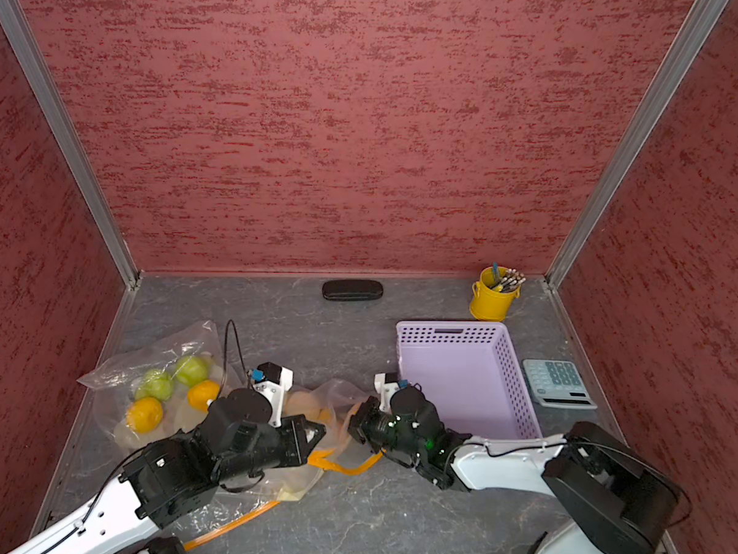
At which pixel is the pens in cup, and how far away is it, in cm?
(504, 279), 99.7 cm
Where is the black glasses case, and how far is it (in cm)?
(338, 288), 118.5 cm
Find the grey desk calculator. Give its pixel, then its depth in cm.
(555, 383), 100.0 cm
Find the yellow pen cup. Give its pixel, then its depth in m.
(492, 297), 1.075 m
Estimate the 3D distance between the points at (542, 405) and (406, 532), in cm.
40.0
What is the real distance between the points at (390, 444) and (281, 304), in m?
0.535
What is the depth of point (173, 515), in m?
0.485
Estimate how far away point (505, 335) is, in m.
1.015
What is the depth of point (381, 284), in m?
1.199
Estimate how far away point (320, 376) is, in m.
1.032
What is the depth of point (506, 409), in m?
0.976
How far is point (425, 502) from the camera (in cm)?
85.5
